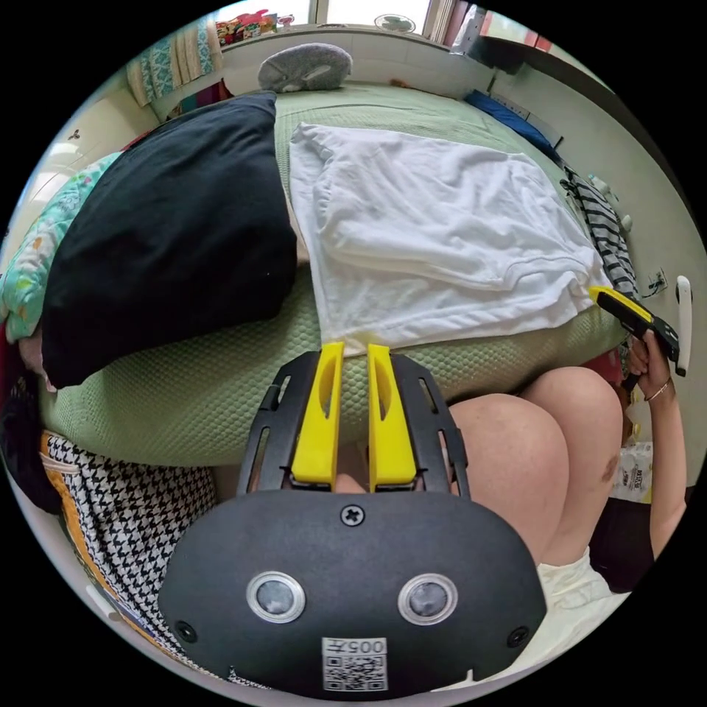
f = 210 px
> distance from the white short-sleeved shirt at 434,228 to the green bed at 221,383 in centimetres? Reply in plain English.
Just about 27.5 cm.
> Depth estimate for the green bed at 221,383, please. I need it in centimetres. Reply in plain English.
16.6 cm or so.
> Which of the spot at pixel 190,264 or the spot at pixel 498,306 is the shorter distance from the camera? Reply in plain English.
The spot at pixel 190,264 is the nearer one.
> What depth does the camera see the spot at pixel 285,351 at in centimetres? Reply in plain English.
Looks like 17.6 cm.
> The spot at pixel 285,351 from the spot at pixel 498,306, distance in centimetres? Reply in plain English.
Around 22.0 cm.
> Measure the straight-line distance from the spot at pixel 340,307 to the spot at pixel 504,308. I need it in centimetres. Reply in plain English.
17.3 cm or so.
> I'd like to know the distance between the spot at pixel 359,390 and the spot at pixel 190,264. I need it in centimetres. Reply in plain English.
approx 16.8 cm
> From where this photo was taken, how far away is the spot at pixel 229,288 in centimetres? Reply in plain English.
13.5 cm from the camera.
